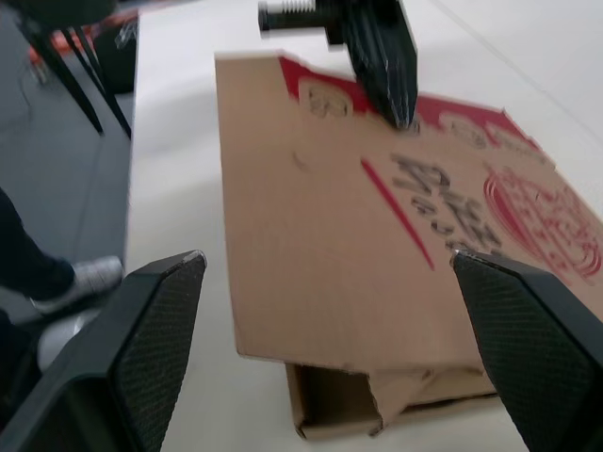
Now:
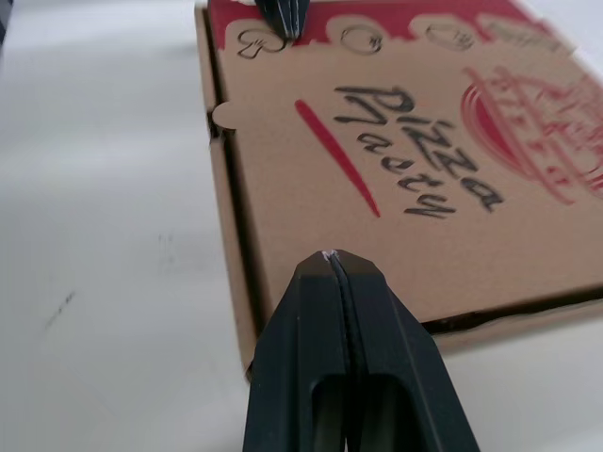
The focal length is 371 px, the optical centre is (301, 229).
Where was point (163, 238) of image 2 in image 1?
hidden
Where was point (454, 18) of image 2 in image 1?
[474, 123]
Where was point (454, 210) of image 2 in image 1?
hidden
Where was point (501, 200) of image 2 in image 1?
hidden
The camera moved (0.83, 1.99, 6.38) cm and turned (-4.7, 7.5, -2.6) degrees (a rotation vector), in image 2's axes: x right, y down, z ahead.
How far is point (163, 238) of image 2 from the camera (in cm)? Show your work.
In image 1: hidden, so can't triangulate
Depth by eye ≈ 16.5 cm
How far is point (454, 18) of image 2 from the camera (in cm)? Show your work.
In image 1: (474, 123)
Lens distortion: small
Without the rotation = (474, 123) rotated by (4.7, -7.5, 2.6) degrees = (427, 102)
Shift in y = 102 - 18 = 84 px
Pixels from centre = 102 - 229 = -127 px
Depth = (focal length × move down - pixels from centre × move ahead) / shift = (371 × 1.99 - (-127) × 6.38) / 84 = (738.29 - (-810.26)) / 84 = 1548.55 / 84 = 18.4 cm
